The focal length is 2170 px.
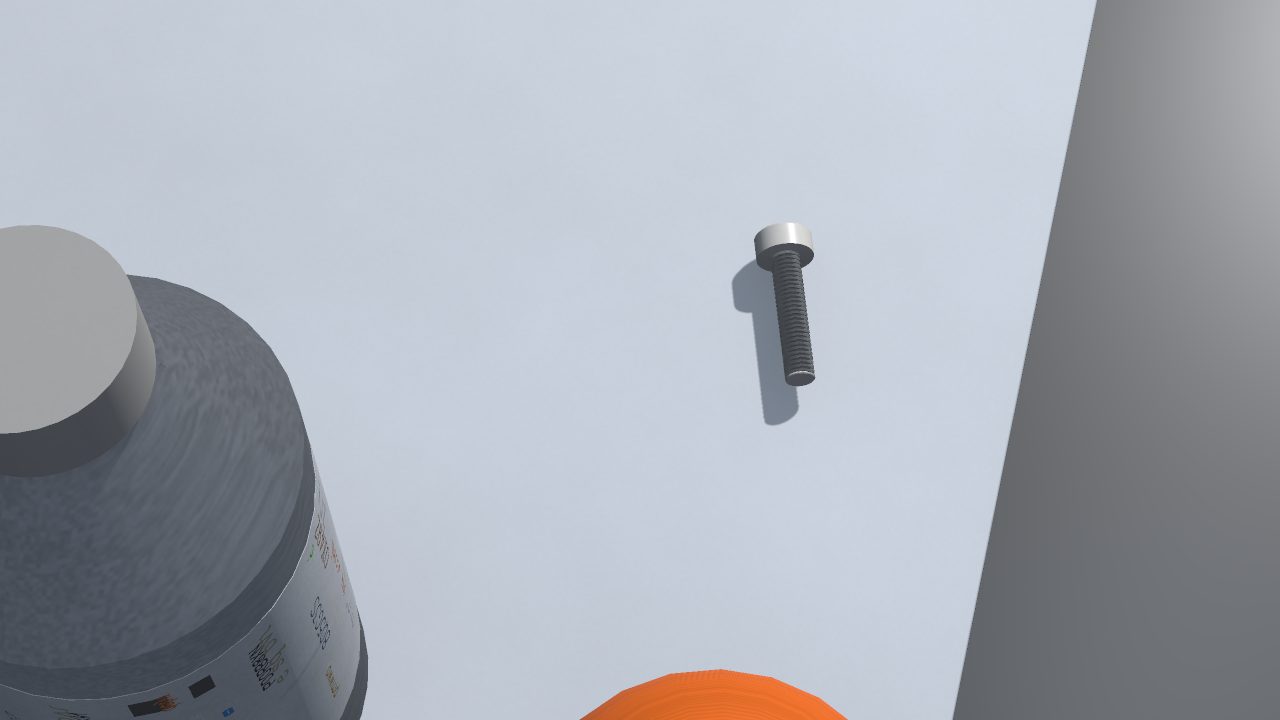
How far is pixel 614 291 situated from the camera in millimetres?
430

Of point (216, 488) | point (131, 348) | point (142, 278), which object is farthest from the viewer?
point (142, 278)

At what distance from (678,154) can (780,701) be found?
0.476 ft

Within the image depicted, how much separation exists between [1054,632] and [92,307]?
198 mm

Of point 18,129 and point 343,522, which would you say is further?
point 18,129

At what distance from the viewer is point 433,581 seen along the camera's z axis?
40.1 centimetres

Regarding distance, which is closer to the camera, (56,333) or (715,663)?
(56,333)

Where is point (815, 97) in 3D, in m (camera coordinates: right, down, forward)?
(0.037, -0.055, 0.452)

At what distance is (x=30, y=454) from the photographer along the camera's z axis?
27.3 cm

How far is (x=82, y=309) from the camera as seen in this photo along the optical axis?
0.275 metres

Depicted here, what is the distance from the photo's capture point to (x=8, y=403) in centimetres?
26.9

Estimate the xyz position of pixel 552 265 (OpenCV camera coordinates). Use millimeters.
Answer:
(-17, -19, 432)

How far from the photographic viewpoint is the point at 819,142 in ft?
1.465

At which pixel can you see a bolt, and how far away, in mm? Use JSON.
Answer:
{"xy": [785, 266], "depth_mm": 423}

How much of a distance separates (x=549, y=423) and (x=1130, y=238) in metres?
0.123

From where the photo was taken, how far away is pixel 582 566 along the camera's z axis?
15.84 inches

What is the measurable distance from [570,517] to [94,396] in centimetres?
15.0

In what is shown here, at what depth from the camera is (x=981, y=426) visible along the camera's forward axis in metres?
0.417
